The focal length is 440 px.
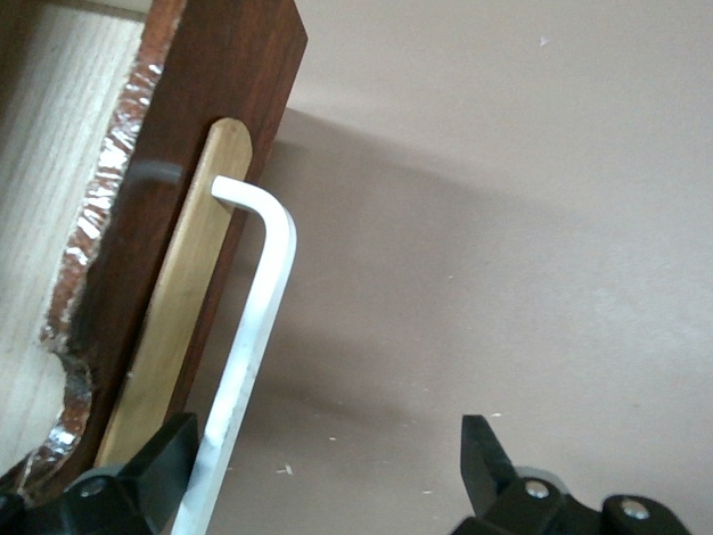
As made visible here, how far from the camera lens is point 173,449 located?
0.13 m

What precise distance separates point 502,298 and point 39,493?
0.749ft

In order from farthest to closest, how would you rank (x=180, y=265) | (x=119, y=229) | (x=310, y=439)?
1. (x=310, y=439)
2. (x=180, y=265)
3. (x=119, y=229)

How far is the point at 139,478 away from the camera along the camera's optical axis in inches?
4.41

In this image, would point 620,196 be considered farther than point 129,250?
Yes

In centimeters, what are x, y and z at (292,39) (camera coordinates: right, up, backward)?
(-2.7, 9.6, -18.5)

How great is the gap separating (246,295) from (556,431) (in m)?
0.20

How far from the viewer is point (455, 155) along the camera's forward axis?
279mm

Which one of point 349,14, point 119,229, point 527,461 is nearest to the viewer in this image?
point 119,229

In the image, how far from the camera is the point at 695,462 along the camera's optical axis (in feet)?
0.75

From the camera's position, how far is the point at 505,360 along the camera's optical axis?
25.7 cm

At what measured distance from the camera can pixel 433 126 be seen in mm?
284

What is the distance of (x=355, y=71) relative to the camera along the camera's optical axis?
0.30 meters

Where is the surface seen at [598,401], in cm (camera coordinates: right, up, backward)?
(13.5, -7.5, -24.3)

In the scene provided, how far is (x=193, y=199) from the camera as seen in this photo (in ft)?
0.47

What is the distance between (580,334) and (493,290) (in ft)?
0.17

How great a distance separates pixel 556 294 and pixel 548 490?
0.566 feet

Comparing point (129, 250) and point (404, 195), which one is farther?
point (404, 195)

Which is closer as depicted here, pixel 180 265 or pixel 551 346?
pixel 180 265

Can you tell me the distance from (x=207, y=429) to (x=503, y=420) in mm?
179

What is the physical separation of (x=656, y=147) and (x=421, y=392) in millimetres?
198

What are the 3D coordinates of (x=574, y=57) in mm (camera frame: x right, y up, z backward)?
(135, 130, -271)

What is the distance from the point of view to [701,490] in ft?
0.74
